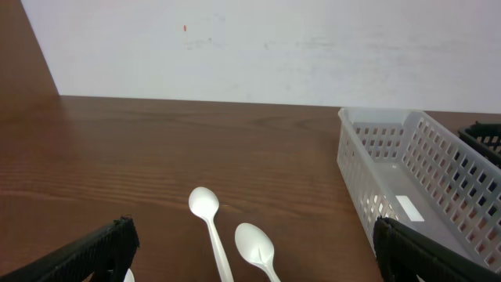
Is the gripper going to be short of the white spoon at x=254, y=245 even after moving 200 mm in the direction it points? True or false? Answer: false
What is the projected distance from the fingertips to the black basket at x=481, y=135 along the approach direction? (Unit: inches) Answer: approximately 9.4 in
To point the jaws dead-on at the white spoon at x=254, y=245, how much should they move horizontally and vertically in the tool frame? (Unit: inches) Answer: 0.1 in right / 6.0 in down
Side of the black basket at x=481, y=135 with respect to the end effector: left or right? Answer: right
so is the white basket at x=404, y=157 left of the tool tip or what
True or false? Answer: false
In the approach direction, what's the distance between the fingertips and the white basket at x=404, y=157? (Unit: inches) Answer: approximately 11.0 in
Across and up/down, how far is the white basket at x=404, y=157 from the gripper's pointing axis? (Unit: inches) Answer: 9.5 in right / 5.0 in down
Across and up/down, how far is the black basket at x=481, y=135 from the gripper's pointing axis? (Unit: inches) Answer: 12.2 in right / 2.8 in down
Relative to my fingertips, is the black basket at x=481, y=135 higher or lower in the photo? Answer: higher
